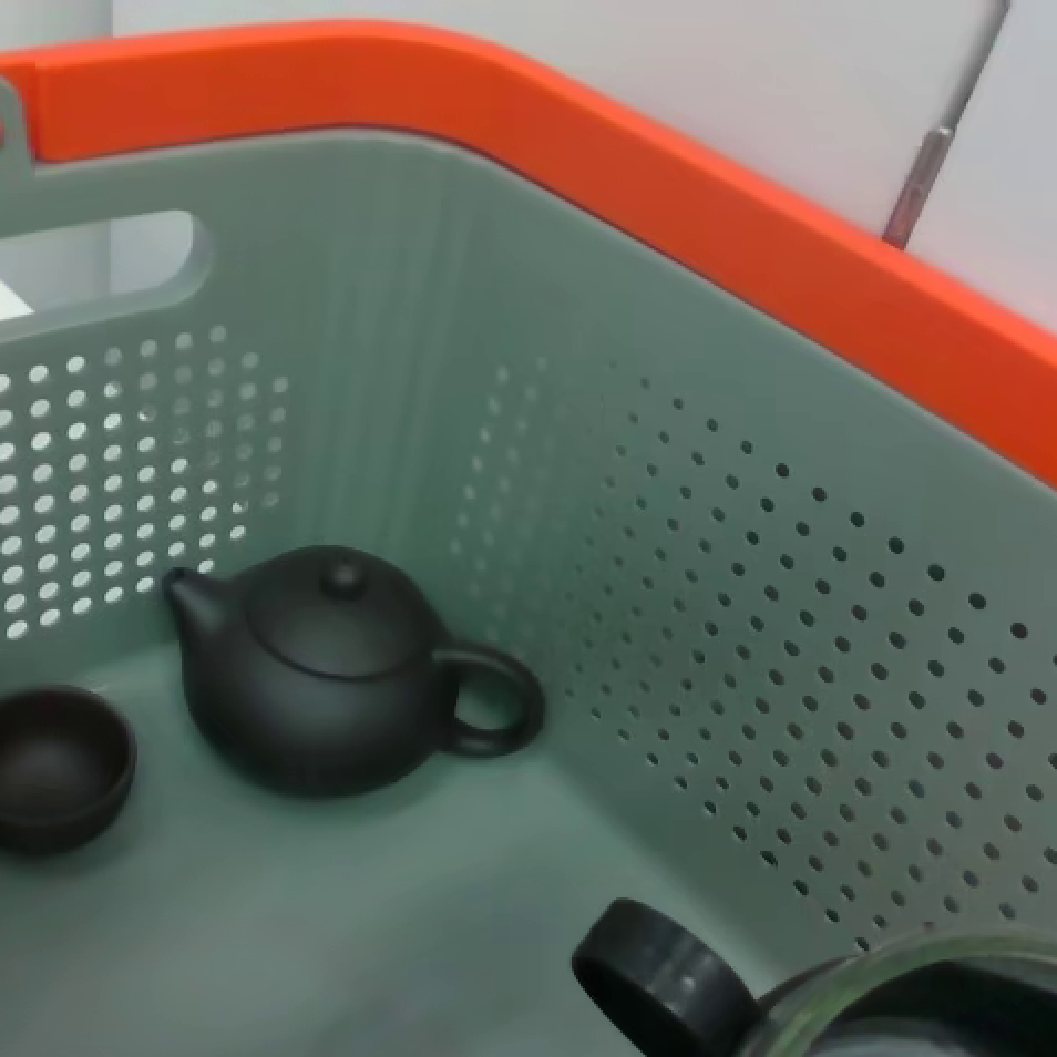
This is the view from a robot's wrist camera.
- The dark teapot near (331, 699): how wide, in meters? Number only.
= 0.088
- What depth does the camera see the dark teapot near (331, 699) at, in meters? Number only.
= 0.363
